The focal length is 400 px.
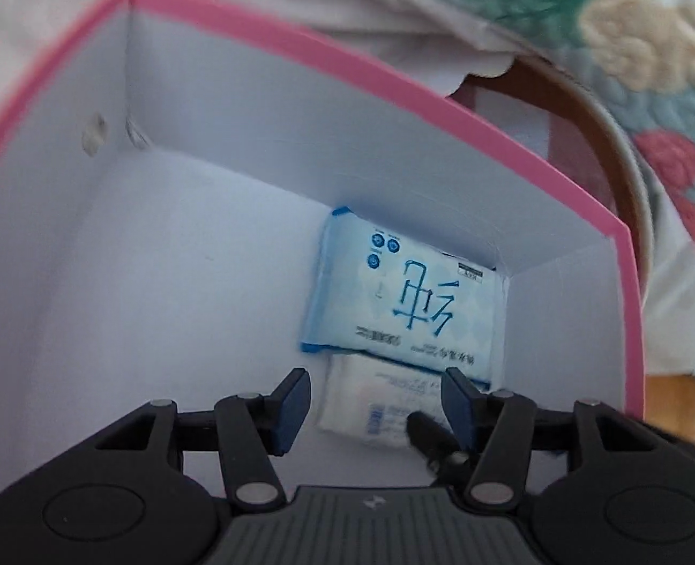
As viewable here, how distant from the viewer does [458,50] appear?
200 millimetres

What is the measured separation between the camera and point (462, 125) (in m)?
0.157

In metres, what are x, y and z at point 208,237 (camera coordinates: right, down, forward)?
(-0.073, -0.023, 0.201)

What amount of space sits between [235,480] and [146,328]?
0.136m

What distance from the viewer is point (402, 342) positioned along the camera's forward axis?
0.210m

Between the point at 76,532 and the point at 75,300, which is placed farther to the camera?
the point at 75,300

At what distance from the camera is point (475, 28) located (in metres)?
0.172

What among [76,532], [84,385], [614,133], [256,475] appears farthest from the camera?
[614,133]

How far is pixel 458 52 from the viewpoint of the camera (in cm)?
20.2

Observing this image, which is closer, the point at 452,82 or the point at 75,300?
the point at 75,300

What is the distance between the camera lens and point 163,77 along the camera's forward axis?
0.152 meters

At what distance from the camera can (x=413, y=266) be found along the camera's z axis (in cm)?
22.5

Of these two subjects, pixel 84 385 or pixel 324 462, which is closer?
pixel 84 385

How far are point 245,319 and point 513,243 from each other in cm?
16.4

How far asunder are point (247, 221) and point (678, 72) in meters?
0.234

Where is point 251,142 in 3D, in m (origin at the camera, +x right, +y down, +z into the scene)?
(-0.049, -0.071, 0.190)

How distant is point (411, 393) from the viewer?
0.201 metres

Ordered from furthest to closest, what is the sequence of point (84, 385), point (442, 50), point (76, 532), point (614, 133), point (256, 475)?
point (442, 50) > point (614, 133) > point (84, 385) > point (256, 475) > point (76, 532)

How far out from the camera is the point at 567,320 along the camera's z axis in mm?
216

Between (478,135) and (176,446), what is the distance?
16.2 centimetres

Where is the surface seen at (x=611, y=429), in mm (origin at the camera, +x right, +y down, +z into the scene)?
(62, 35, 75)

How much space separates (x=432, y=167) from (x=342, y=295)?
3.08 inches

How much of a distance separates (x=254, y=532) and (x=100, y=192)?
0.193 meters
